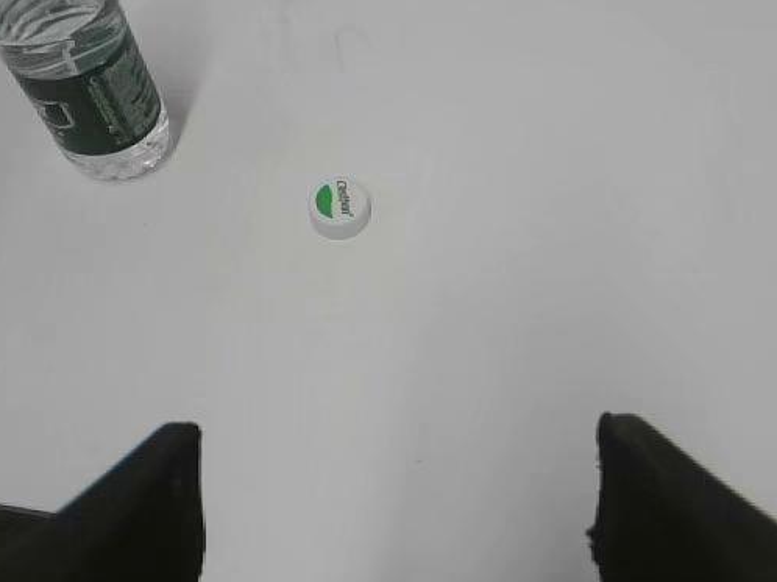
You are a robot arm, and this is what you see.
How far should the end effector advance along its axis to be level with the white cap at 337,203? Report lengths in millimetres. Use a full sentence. The forward offset of the white cap at 337,203 from the gripper's fingertips along the gripper's pointing direction is 274 mm.
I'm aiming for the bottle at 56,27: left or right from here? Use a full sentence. To reach the bottle at 56,27, the hand has to go left.
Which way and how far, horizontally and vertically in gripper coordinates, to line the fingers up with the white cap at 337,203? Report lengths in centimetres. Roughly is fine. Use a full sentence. To line the gripper up with the white cap at 337,203 in its own frame, it should move 3 cm to the left and 3 cm down.
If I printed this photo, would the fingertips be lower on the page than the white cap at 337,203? Yes.
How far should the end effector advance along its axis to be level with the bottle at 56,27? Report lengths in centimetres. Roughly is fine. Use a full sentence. In the gripper's forward direction, the gap from the tips to the bottle at 56,27 measures 25 cm.
